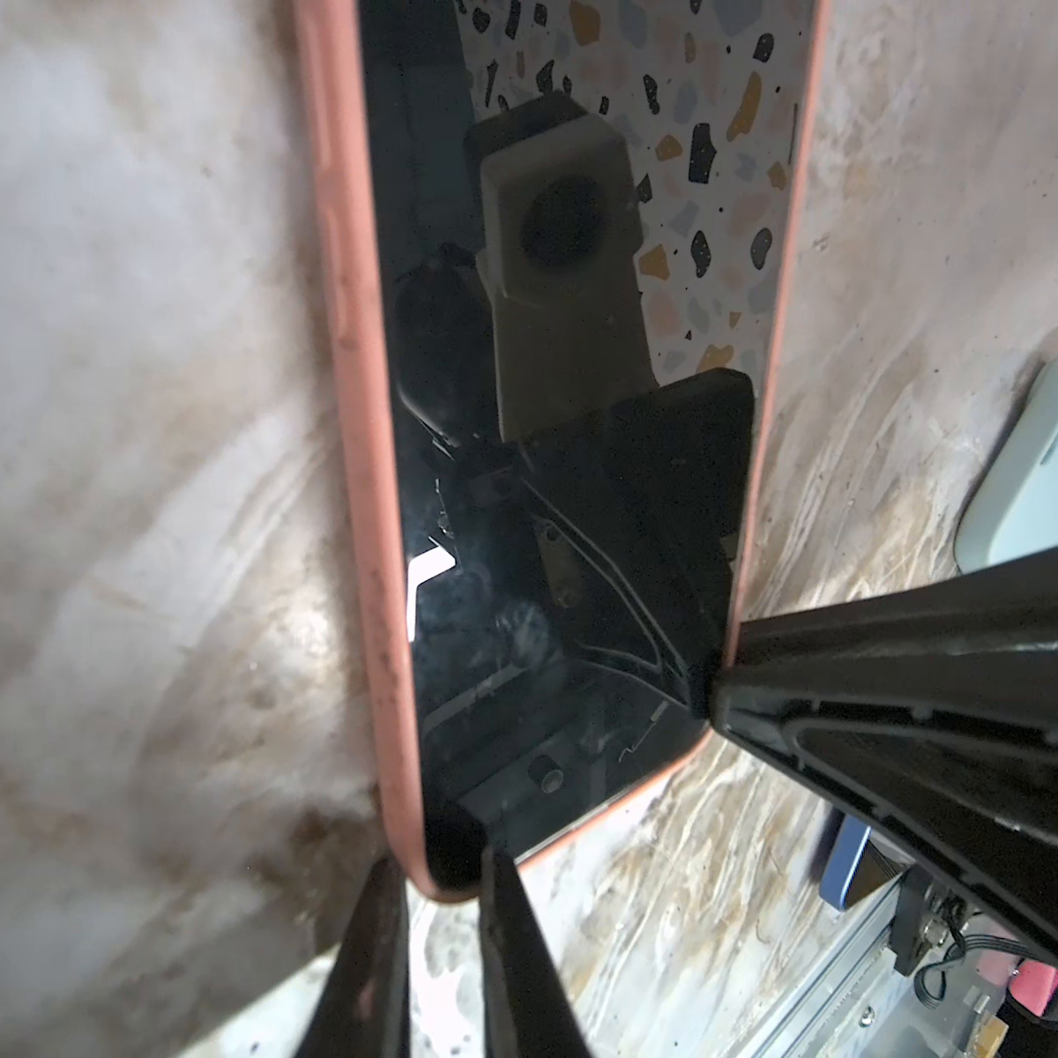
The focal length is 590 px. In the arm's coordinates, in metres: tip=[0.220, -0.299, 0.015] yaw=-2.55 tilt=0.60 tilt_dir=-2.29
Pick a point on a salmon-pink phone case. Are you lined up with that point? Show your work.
Salmon-pink phone case: pixel (357, 367)
Spot straight below the gripper: (445, 901)
Offset right in the picture: about -0.011 m
Offset up in the picture: about 0.075 m
Picture right, in the arm's axes = (cos(yaw), sin(yaw)) = (cos(-2.55), sin(-2.55)) = (-0.830, -0.558)
Picture up, in the arm's axes = (-sin(yaw), cos(yaw)) = (0.558, -0.830)
Move = offset right * picture right + offset up * picture up = -0.011 * (-0.830, -0.558) + 0.075 * (0.558, -0.830) = (0.051, -0.056) m
New position = tip + move = (0.220, -0.299) + (0.051, -0.056) = (0.271, -0.355) m
Distance to move = sqrt(0.051^2 + (-0.056)^2) = 0.076 m
Lined up (within 0.02 m)? 0.076 >= 0.02, so no
